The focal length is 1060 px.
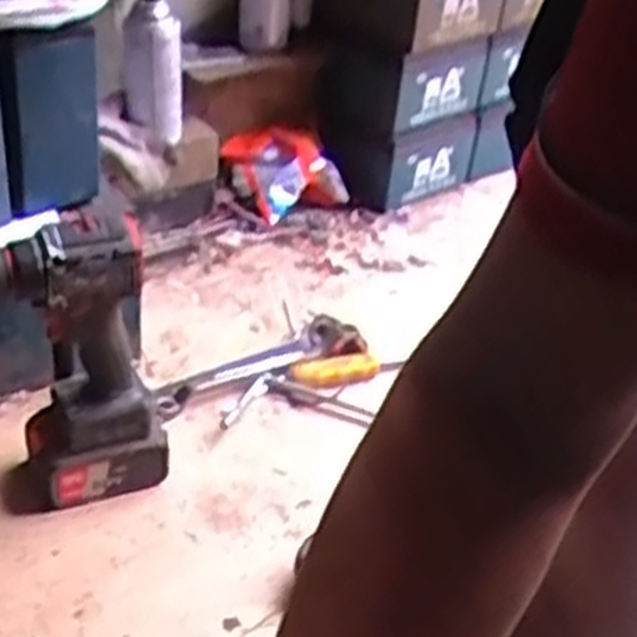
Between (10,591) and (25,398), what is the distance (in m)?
0.24

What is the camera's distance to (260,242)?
1297mm

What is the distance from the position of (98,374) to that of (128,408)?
3.8 cm

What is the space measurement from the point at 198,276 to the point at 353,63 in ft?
1.20

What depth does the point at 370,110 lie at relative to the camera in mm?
1378

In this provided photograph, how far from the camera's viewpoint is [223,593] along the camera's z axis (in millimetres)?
825

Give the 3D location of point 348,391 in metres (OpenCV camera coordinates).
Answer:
(0.029, 0.072, 1.042)

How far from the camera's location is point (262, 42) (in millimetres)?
1335

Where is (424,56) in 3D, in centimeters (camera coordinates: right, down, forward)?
(12.5, -31.0, 129.3)

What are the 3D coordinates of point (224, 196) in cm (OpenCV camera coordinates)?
(-11.6, -14.9, 131.6)

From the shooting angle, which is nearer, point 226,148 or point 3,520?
point 3,520

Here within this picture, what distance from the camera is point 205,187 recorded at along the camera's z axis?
129.5cm

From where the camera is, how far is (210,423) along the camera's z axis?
998 mm

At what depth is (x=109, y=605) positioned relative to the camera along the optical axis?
80.4 centimetres

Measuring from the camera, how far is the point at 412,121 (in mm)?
1341

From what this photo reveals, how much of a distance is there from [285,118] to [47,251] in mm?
678

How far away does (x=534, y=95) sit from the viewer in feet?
1.84

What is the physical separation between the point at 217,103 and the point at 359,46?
0.20 meters

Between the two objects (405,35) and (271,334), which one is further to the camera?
(405,35)

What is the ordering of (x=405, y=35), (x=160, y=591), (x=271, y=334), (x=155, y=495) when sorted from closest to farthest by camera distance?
1. (x=160, y=591)
2. (x=155, y=495)
3. (x=271, y=334)
4. (x=405, y=35)

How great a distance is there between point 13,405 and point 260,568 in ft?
1.00

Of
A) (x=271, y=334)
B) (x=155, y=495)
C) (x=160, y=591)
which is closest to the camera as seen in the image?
(x=160, y=591)

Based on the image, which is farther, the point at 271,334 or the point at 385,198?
the point at 385,198
